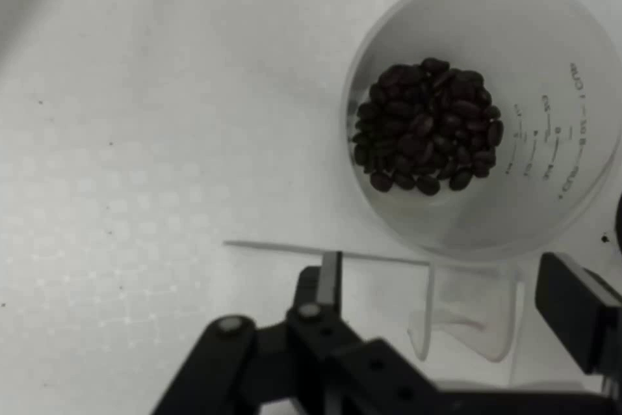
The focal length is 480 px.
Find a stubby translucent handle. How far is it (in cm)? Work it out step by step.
Location: (473, 295)
Endpoints: (419, 310), (516, 312)
Apparent span = √((516 - 419)² + (312 - 310)²) = 97 px
Actual span ≈ 4.8 cm
Depth = focal length × actual span / apparent span = 480 × 4.8 / 97 = 23.8 cm
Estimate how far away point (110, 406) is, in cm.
23.2
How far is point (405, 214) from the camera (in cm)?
22.6
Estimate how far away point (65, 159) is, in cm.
21.6
